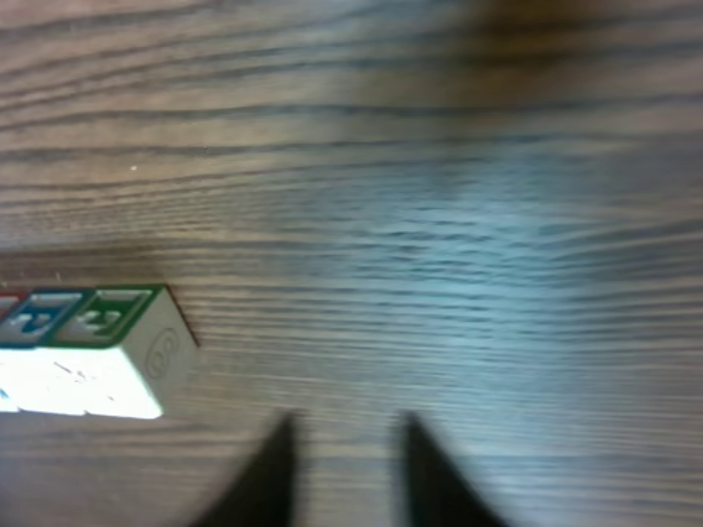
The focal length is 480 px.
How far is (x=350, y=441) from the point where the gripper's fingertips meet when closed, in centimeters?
9.7

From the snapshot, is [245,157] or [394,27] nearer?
[394,27]

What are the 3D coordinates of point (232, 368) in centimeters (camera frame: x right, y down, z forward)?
(-4.3, 3.8, 17.3)

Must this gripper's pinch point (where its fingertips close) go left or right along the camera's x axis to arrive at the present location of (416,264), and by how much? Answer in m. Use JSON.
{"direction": "right", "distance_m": 0.018}

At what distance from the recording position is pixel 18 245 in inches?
6.21

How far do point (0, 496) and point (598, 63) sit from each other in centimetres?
41.4

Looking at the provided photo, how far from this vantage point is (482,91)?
0.321 ft

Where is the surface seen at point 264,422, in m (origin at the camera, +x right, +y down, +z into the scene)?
(-0.035, 0.063, 0.189)

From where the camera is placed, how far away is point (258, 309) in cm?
15.1

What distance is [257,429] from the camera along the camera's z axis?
8.2cm

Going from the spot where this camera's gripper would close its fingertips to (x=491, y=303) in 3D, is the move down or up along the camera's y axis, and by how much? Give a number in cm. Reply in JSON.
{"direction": "up", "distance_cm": 2.3}

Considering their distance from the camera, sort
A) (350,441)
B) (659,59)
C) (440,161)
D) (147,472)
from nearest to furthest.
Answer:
1. (659,59)
2. (440,161)
3. (350,441)
4. (147,472)

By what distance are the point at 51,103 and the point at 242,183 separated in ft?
0.175

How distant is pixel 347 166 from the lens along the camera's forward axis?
0.375ft

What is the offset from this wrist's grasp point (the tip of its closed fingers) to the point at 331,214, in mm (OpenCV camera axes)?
(-4, -47, 29)

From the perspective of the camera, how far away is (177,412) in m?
0.200

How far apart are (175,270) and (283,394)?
0.203ft

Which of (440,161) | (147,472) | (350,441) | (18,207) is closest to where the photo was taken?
(440,161)

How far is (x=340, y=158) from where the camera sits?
4.48 inches

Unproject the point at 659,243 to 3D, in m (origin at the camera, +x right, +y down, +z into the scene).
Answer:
(0.071, -0.005, 0.109)

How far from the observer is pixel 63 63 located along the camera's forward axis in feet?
0.373

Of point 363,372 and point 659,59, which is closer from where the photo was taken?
point 659,59

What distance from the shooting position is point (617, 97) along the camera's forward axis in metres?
0.093

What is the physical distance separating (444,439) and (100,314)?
117 mm

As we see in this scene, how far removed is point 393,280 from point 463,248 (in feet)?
0.073

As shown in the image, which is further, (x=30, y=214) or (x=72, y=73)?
(x=30, y=214)
